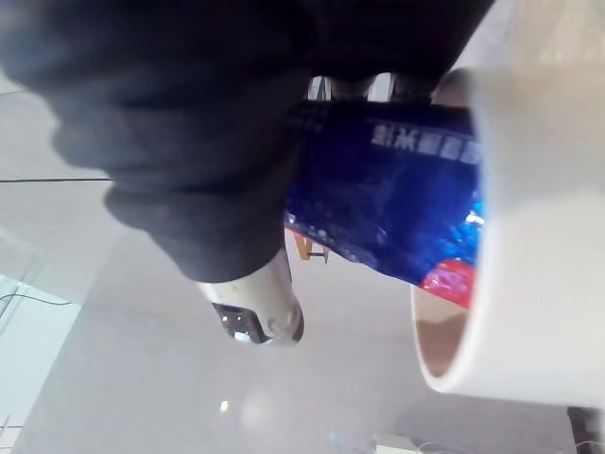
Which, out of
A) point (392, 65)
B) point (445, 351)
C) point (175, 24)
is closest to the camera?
point (175, 24)

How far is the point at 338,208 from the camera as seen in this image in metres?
0.091

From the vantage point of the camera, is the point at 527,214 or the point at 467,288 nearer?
the point at 527,214

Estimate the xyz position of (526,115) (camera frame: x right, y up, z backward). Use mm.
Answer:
(53, 28, -65)

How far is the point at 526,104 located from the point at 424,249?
0.042 m

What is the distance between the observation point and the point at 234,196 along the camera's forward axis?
6.2cm

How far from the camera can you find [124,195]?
61 millimetres

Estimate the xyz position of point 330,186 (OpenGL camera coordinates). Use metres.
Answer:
(0.011, 0.016, -0.090)

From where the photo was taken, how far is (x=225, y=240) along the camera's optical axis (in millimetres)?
71

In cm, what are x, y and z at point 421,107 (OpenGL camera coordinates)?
(3.6, 3.7, -8.1)

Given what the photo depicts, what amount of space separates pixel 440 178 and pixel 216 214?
0.194 feet

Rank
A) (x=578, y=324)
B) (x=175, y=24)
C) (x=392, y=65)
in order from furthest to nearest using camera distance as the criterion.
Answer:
1. (x=392, y=65)
2. (x=578, y=324)
3. (x=175, y=24)

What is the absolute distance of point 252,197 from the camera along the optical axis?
0.211ft

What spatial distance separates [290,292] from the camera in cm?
11.3

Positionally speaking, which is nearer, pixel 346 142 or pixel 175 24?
pixel 175 24

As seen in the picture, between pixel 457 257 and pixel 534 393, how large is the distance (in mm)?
43

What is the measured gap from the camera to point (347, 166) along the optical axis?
0.086m

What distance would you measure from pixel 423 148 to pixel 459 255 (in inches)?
1.29

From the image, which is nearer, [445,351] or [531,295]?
[531,295]

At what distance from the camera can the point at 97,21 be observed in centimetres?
3.6

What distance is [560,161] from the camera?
0.196 feet

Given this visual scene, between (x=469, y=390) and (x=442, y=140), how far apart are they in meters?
0.075

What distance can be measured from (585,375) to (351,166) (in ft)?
0.260
